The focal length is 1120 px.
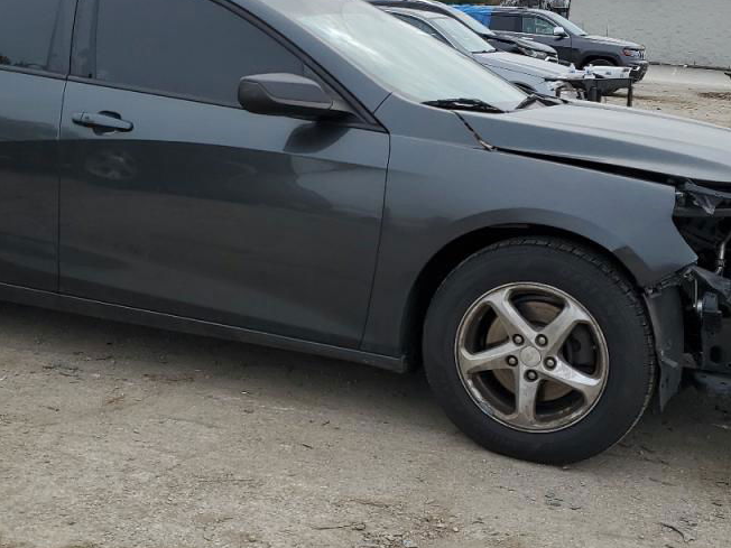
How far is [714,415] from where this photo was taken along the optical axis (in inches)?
178

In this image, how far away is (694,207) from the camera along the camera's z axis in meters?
3.75

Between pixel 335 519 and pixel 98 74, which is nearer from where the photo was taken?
pixel 335 519

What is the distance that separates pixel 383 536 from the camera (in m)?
3.31

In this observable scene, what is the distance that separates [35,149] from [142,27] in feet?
2.08

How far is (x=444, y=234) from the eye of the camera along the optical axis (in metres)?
3.81

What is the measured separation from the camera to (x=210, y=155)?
4070 millimetres

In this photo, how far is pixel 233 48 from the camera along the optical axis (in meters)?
4.18

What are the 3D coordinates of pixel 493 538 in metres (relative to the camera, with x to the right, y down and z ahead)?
(0.38, 0.78, 3.33)

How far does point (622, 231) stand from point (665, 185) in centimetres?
25

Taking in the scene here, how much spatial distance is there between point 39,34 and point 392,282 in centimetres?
181

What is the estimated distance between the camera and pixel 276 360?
4789 mm

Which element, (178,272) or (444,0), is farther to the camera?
(444,0)

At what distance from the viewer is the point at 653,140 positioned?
401 centimetres

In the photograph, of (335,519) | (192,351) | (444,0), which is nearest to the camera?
(335,519)

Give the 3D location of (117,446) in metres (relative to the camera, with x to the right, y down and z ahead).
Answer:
(-0.84, 0.59, 3.80)

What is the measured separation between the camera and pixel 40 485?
3482 millimetres

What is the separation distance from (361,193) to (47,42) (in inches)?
59.6

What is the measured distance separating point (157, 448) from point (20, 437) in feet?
1.58

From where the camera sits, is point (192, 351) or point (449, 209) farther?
point (192, 351)

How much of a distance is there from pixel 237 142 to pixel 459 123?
2.63 feet

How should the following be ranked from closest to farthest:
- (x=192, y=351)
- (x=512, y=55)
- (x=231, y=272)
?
(x=231, y=272) < (x=192, y=351) < (x=512, y=55)

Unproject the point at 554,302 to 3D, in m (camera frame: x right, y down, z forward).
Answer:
(0.62, 0.09, 3.72)
